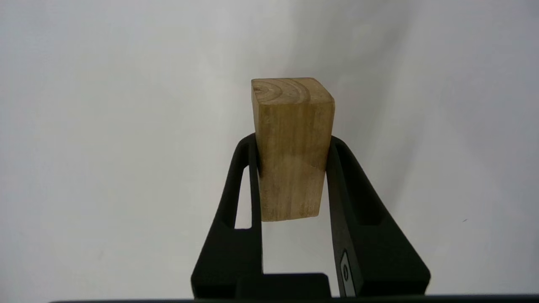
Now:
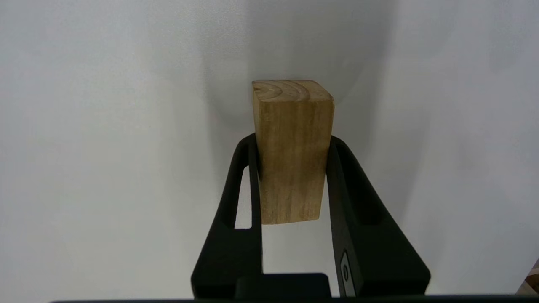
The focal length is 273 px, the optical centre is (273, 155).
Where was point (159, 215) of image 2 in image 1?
[301, 39]
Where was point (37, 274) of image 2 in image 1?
[159, 97]
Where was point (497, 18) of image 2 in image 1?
out of view
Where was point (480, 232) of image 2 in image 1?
out of view
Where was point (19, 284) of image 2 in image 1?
[139, 106]
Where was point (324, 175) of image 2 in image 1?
on the gripper
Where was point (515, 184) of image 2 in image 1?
out of view
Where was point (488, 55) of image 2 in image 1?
out of view
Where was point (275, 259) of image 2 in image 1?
[394, 115]
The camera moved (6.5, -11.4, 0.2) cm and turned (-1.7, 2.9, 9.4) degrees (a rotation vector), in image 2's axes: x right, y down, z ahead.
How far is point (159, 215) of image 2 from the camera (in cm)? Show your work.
In image 1: (301, 39)
Lens distortion: small
Corrected for the turn = (301, 39) rotated by (1.7, -2.9, -9.4) degrees = (267, 28)
Disparity in y = 28 - 215 = -187 px
Pixels from centre = 28 - 155 = -127 px
Depth = (focal length * move down - pixels from centre * move ahead) / disparity = (273 * (-11.4) - (-127) * 0.2) / (-187) = (-3112.2 - (-25.4)) / (-187) = -3086.8 / (-187) = 16.5 cm
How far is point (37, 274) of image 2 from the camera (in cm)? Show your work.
In image 1: (159, 97)
Lens distortion: small
Corrected for the turn = (159, 97) rotated by (1.7, -2.9, -9.4) degrees = (133, 108)
Disparity in y = 108 - 274 = -166 px
Pixels from centre = 108 - 155 = -47 px
Depth = (focal length * move down - pixels from centre * move ahead) / disparity = (273 * (-11.4) - (-47) * 0.2) / (-166) = (-3112.2 - (-9.4)) / (-166) = -3102.8 / (-166) = 18.7 cm
